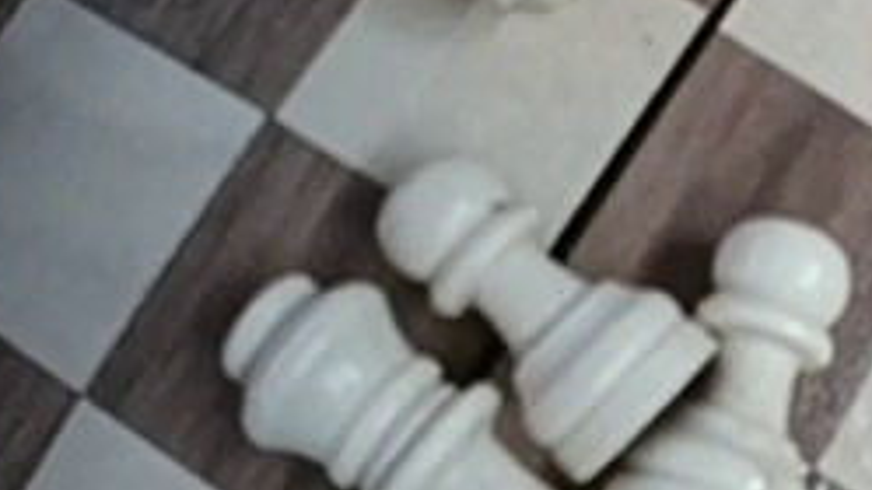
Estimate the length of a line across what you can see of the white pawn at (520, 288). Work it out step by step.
Actual span ≈ 2.8 cm
Edge pixels: (410, 179), (653, 421)
Span in pixels = √((653 - 410)² + (421 - 179)²) = 343 px
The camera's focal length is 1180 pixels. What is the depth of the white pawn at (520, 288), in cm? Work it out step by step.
Depth = focal length · actual span / span in pixels = 1180 · 2.8 / 343 = 9.6 cm
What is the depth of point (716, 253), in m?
0.097
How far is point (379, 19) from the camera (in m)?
0.106
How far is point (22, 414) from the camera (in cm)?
10.1
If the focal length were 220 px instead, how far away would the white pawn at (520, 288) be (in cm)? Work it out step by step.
Depth = focal length · actual span / span in pixels = 220 · 2.8 / 343 = 1.8 cm
